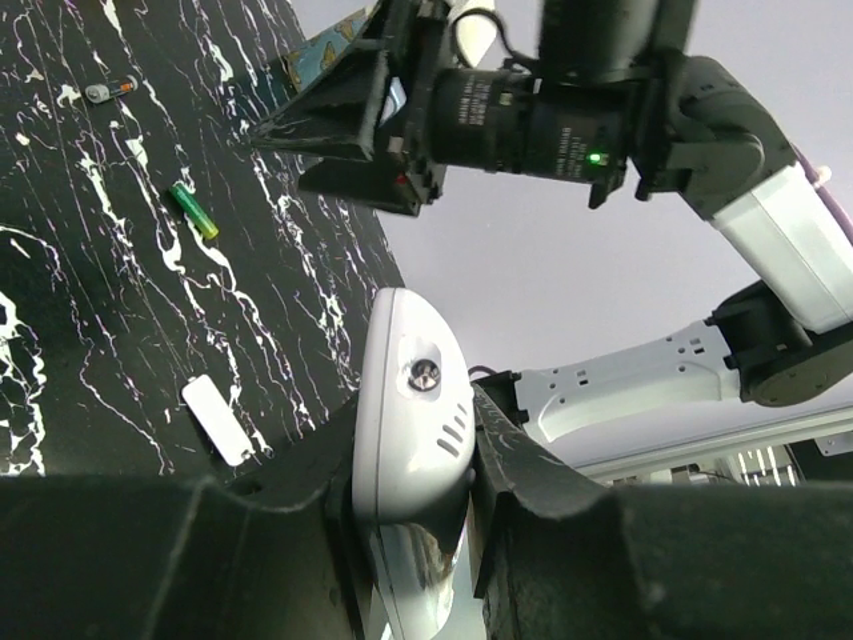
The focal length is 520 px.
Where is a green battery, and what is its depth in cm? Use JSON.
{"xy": [179, 190], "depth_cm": 36.5}
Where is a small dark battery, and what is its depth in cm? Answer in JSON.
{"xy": [99, 94], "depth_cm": 31.9}
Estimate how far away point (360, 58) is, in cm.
28.2
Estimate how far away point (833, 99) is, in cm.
65.4
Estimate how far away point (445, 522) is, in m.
0.08
